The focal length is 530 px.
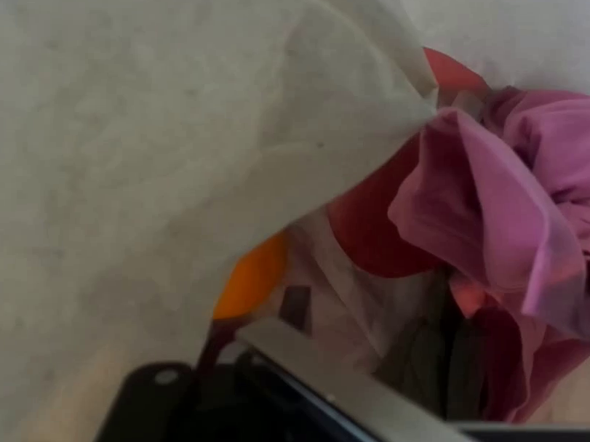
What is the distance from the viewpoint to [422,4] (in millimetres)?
263

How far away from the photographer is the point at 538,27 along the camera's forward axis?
0.867 ft

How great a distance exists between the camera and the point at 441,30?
267 millimetres

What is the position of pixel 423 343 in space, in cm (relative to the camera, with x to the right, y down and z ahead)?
(6.8, 6.5, 27.6)

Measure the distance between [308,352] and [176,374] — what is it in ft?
0.082

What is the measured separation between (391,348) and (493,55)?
0.546 ft

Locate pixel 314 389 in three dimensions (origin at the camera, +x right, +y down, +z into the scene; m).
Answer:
(0.003, 0.029, 0.090)

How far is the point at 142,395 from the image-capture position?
97mm

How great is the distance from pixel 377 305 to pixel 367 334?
0.019 m

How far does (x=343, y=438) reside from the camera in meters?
0.084

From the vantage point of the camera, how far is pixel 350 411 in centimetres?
8.4

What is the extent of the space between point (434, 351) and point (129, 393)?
0.205 m

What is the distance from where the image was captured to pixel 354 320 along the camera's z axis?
29.3cm

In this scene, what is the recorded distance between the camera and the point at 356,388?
0.292ft

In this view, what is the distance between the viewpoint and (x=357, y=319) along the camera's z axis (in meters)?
0.292

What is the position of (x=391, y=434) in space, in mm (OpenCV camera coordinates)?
(14, 32, 78)
